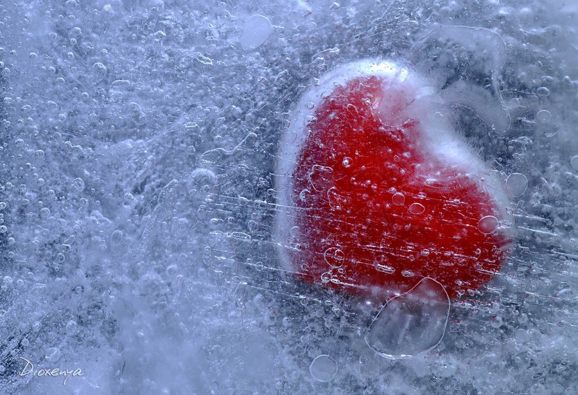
The real-world distance between the frozen heart seen at (385, 188) and the air bubble seen at (255, 32) is approximately 32 mm.
Along the camera's viewing axis, the frozen heart seen at (385, 188) is 98 mm out.
The air bubble seen at (255, 32) appears at a camera distance of 103 mm.
Pixel (528, 207) appears at a camera distance of 100 mm.
In camera coordinates, pixel (146, 337) has a depth of 101 mm.
The estimated distance from pixel (577, 272) to pixel (528, 207) is 13 mm.
